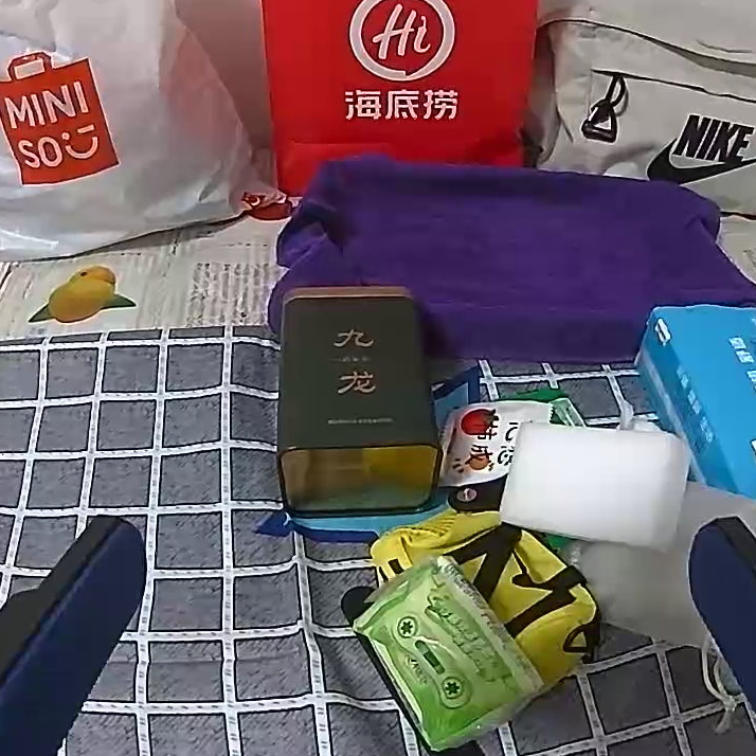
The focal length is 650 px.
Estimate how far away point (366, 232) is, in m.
0.540
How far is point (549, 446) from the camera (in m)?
0.297
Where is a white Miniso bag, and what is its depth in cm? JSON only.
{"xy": [97, 128], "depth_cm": 41.4}
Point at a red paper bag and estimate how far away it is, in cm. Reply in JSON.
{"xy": [397, 4], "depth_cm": 47.6}
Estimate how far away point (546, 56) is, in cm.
58.1
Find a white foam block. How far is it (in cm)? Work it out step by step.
Location: (579, 482)
Endpoints: (587, 538), (602, 429)
Apparent span = sqrt((602 - 587)^2 + (538 - 429)^2) = 110 px
Physical span ≈ 5.0 cm
Depth = focal length * physical span / apparent span = 650 * 5.0 / 110 = 29.5 cm
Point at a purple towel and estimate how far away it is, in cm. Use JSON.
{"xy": [515, 263], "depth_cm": 51.9}
